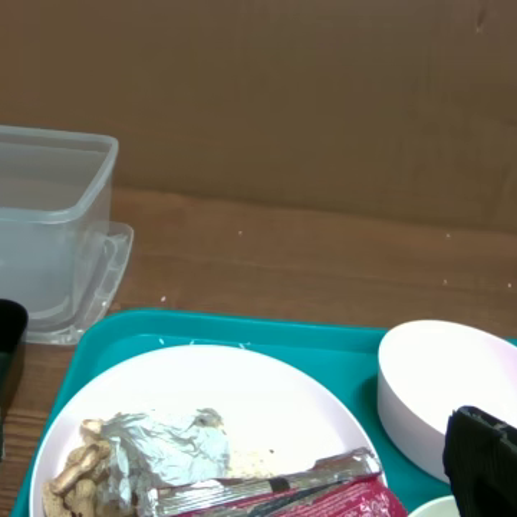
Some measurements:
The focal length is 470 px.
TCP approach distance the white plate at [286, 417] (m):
0.157
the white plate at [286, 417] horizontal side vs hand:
right
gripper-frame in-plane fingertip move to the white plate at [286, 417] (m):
right by 0.040, down by 0.154
